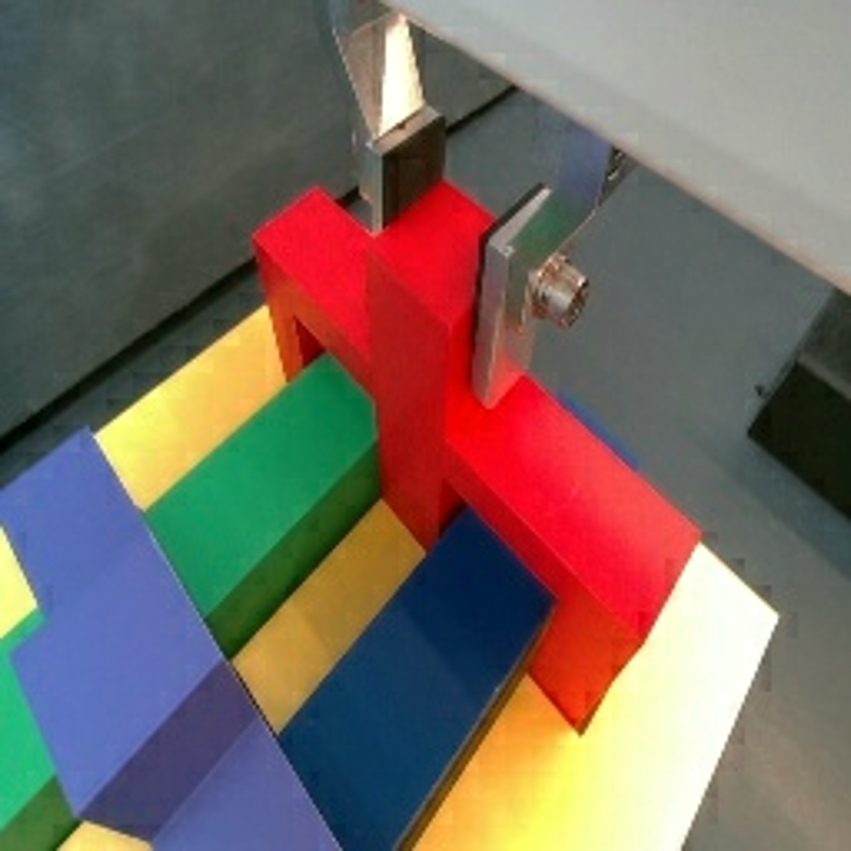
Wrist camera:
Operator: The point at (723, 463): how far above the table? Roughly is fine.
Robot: Measured up from the table, the point at (723, 463) is at 0 centimeters.
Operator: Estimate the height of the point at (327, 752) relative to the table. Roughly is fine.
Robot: Relative to the table, the height of the point at (327, 752) is 8 centimeters.
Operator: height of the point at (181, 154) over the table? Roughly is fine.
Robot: Relative to the table, the height of the point at (181, 154) is 5 centimeters.
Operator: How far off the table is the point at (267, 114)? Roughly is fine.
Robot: Relative to the table, the height of the point at (267, 114) is 5 centimeters.
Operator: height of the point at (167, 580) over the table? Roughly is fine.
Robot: Measured up from the table, the point at (167, 580) is at 13 centimeters.
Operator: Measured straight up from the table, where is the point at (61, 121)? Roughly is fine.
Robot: The point at (61, 121) is 8 centimeters above the table.
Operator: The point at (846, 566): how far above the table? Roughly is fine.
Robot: The point at (846, 566) is 0 centimeters above the table.
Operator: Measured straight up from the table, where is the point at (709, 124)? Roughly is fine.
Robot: Measured up from the table, the point at (709, 124) is at 20 centimeters.
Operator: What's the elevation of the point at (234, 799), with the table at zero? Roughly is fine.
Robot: The point at (234, 799) is 9 centimeters above the table.
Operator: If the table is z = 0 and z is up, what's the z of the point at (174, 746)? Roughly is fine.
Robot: The point at (174, 746) is 12 centimeters above the table.
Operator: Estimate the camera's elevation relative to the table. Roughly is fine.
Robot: The lens's height over the table is 23 centimeters.
